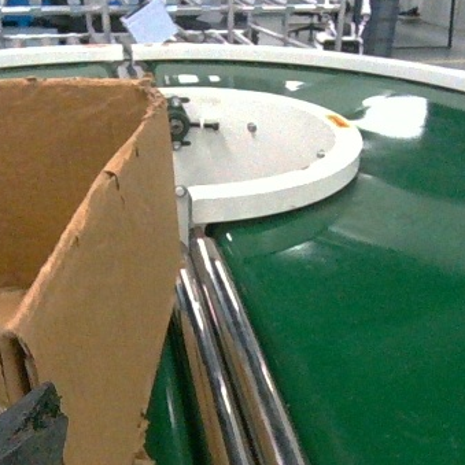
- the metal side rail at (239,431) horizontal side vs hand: left
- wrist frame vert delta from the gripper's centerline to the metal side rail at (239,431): down by 9 in
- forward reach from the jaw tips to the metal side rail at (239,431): 8 in
